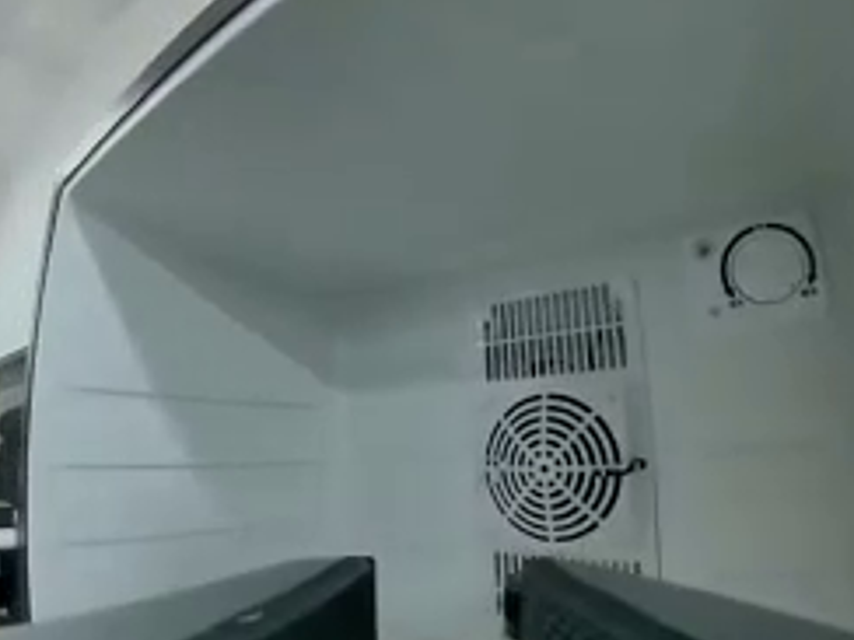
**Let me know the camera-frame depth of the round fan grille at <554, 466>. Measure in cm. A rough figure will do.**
28 cm

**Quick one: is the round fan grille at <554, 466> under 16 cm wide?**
Yep

